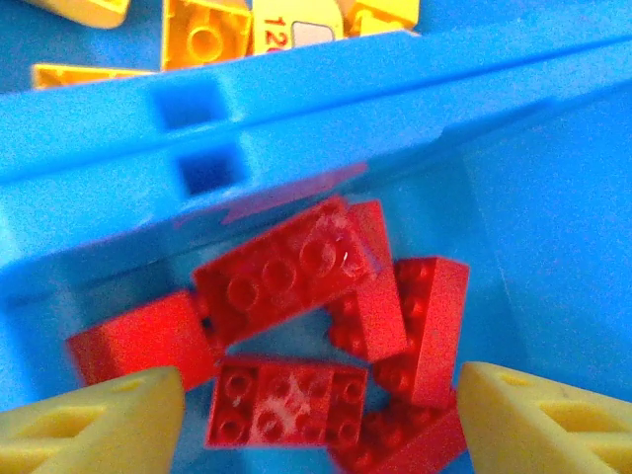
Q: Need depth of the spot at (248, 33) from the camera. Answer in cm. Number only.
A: 15.0
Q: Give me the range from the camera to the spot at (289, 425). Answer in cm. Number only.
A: 14.9
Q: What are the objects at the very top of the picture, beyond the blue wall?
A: Yellow toy bricks
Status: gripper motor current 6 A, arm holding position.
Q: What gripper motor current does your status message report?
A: 6 A
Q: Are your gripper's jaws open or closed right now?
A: They are open, with a wide gap between them.
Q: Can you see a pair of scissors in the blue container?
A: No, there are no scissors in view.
